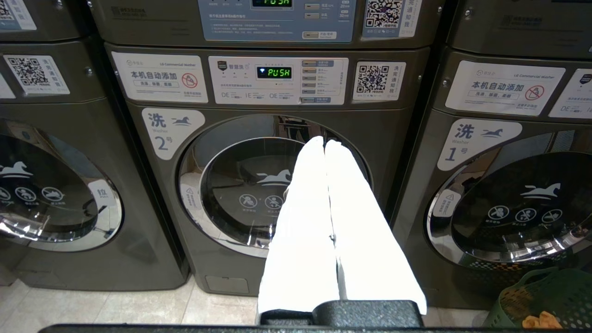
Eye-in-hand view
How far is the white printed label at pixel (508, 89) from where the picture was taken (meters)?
0.616 m.
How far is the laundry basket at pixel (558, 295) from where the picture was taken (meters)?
1.071 m.
